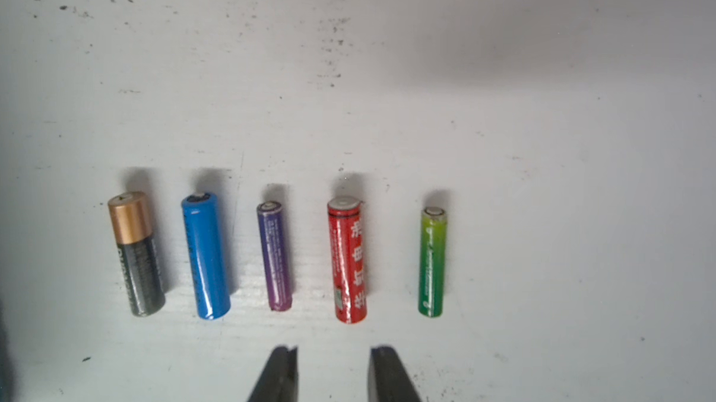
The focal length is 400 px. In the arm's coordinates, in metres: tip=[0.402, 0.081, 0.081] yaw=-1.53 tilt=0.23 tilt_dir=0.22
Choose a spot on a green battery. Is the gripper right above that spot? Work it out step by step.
Green battery: pixel (431, 293)
Where the gripper would land: (331, 241)
Error right in the image ≈ 0.041 m
Error up in the image ≈ -0.023 m
Image right, in the arm's axes = (cos(yaw), sin(yaw)) = (cos(-1.53), sin(-1.53)) = (0.041, -0.999)
Image up, in the arm's axes = (-sin(yaw), cos(yaw)) = (0.999, 0.041)
Move = error right × image right + error up × image up = 0.041 × (0.041, -0.999) + (-0.023) × (0.999, 0.041) = (-0.021, -0.042) m
Goal = tip + move = (0.402, 0.081) + (-0.021, -0.042) = (0.381, 0.039) m
Length of the move = √((-0.021)² + (-0.042)²) = 0.047 m
Lined up (within 0.02 m)? 0.047 ≥ 0.02, so no
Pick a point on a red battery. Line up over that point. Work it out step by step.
Red battery: pixel (344, 209)
Where the gripper would land: (331, 241)
Error right in the image ≈ 0.005 m
Error up in the image ≈ 0.013 m
Image right, in the arm's axes = (cos(yaw), sin(yaw)) = (cos(-1.53), sin(-1.53)) = (0.041, -0.999)
Image up, in the arm's axes = (-sin(yaw), cos(yaw)) = (0.999, 0.041)
Move = error right × image right + error up × image up = 0.005 × (0.041, -0.999) + 0.013 × (0.999, 0.041) = (0.013, -0.004) m
Goal = tip + move = (0.402, 0.081) + (0.013, -0.004) = (0.415, 0.077) m
Length of the move = √(0.013² + (-0.004)²) = 0.014 m
Lined up before the move (within 0.02 m)? 0.014 < 0.02, so yes
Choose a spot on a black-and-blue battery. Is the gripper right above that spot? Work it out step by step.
Black-and-blue battery: pixel (201, 211)
Where the gripper would land: (331, 241)
Error right in the image ≈ -0.051 m
Error up in the image ≈ 0.011 m
Image right, in the arm's axes = (cos(yaw), sin(yaw)) = (cos(-1.53), sin(-1.53)) = (0.041, -0.999)
Image up, in the arm's axes = (-sin(yaw), cos(yaw)) = (0.999, 0.041)
Move = error right × image right + error up × image up = -0.051 × (0.041, -0.999) + 0.011 × (0.999, 0.041) = (0.009, 0.051) m
Goal = tip + move = (0.402, 0.081) + (0.009, 0.051) = (0.411, 0.132) m
Length of the move = √(0.009² + 0.051²) = 0.052 m
Lined up (within 0.02 m)? 0.052 ≥ 0.02, so no
